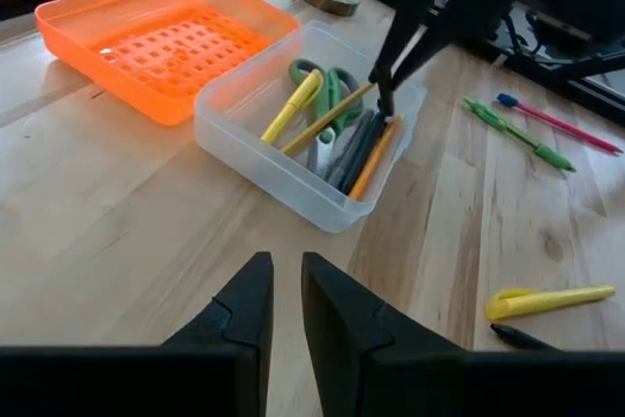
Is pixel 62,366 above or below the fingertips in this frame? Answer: In the frame, pixel 62,366 is below the fingertips.
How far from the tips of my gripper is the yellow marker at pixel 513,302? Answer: Around 21.8 cm to the yellow marker at pixel 513,302.
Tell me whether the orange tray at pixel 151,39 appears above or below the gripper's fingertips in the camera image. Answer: The orange tray at pixel 151,39 appears above the gripper's fingertips in the camera image.
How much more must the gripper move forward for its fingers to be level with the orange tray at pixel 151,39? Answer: Looks like 26.9 cm.
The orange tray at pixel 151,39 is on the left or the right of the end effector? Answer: From what I can see, left.
